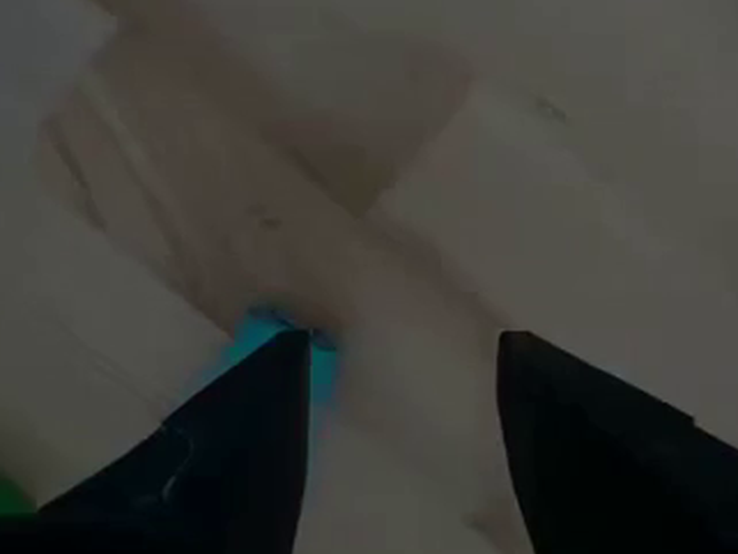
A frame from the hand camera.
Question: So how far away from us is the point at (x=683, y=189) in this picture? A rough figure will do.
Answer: about 19 cm

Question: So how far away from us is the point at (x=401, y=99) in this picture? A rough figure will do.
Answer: about 18 cm

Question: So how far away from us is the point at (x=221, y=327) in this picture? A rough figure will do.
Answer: about 20 cm

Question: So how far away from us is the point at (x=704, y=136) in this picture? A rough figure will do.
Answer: about 19 cm

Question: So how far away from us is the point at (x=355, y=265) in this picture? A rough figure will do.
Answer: about 19 cm

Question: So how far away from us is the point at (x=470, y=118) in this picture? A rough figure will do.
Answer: about 19 cm

